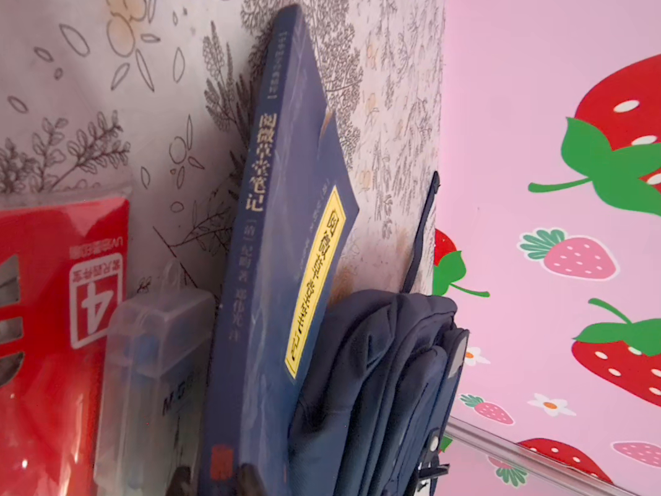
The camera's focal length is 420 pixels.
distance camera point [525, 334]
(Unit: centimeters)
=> Seen from the camera, point [525, 334] lies at a depth of 72.5 cm.
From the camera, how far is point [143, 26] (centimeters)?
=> The z-distance from the camera to point [143, 26] is 10.6 cm.
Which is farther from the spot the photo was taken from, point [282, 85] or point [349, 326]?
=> Between point [282, 85] and point [349, 326], the one lying at greater depth is point [349, 326].
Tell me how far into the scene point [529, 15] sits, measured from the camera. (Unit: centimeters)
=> The distance between the camera and point [529, 15] comes out to 41.8 cm.
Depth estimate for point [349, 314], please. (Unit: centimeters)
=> The z-distance from the camera to point [349, 314] is 26.6 cm.
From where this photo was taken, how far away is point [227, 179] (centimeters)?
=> The distance between the camera and point [227, 179] comes out to 15.7 cm.
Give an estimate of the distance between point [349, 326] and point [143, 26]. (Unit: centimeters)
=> The direct distance between point [349, 326] and point [143, 26] works out to 19.3 cm.
